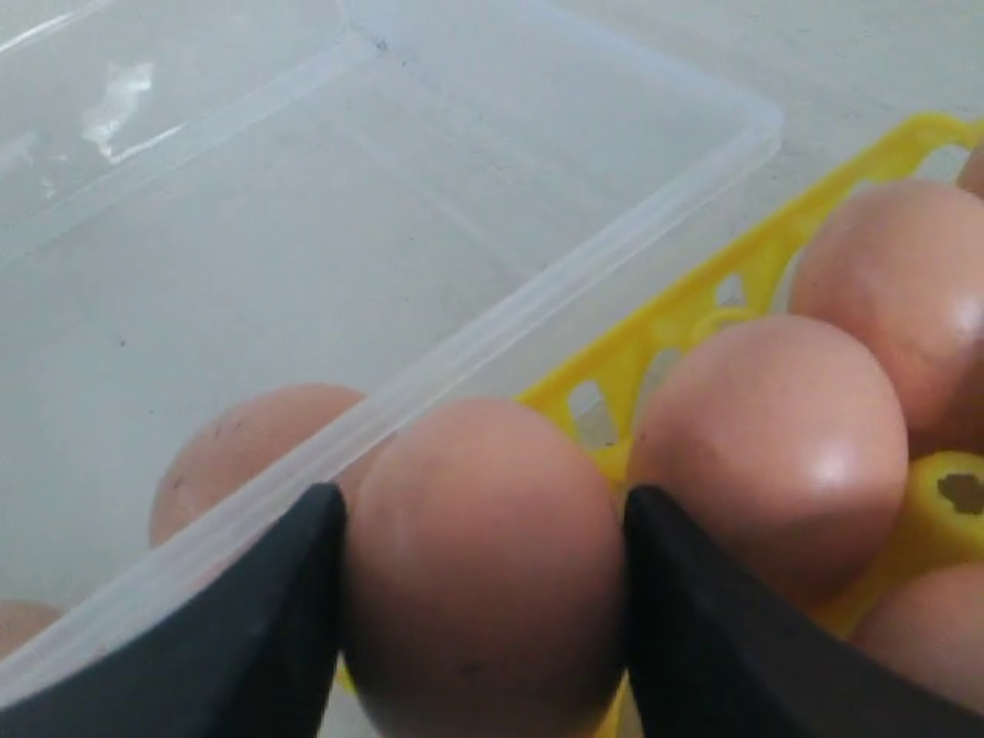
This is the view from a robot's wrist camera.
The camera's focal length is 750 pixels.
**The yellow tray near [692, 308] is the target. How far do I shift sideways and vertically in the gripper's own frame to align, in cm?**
right 5.1 cm and up 2.2 cm

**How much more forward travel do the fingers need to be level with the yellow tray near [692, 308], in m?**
about 0.065 m

